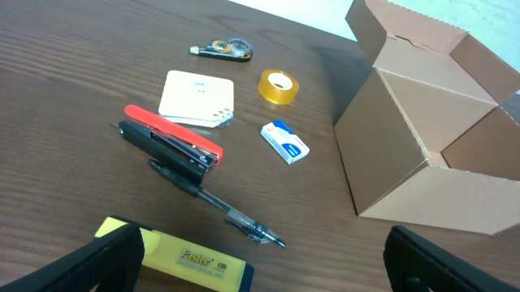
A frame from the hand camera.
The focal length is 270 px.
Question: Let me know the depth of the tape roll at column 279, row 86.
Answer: roughly 36.0cm

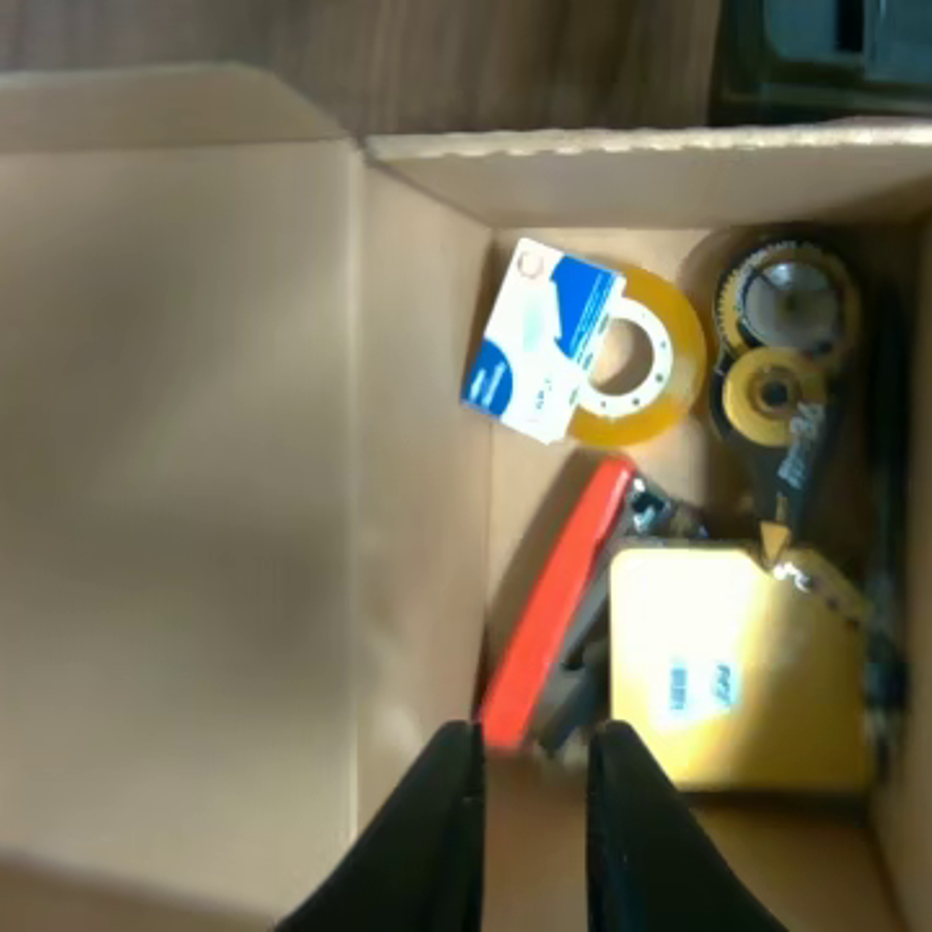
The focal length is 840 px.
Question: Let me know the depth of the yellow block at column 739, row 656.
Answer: roughly 24.7cm

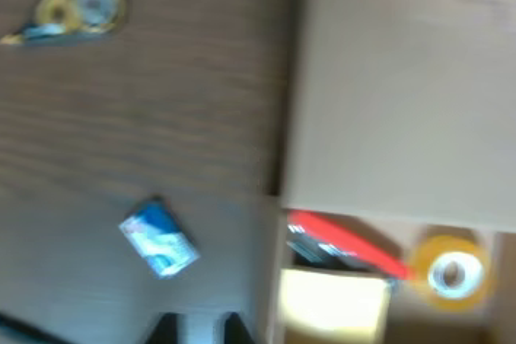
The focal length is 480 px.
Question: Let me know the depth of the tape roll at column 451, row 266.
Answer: roughly 35.9cm

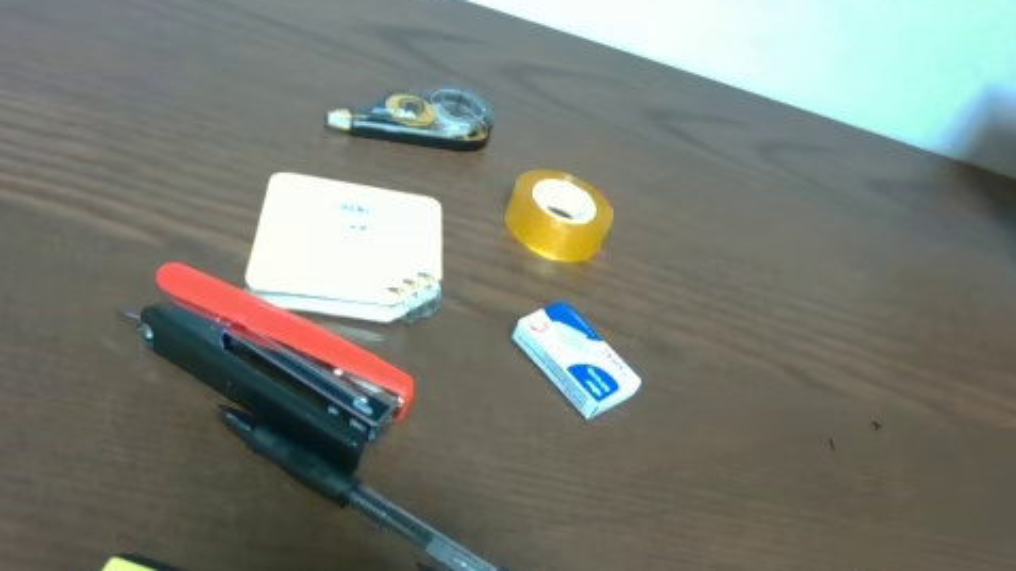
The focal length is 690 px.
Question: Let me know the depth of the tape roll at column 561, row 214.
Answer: roughly 36.2cm

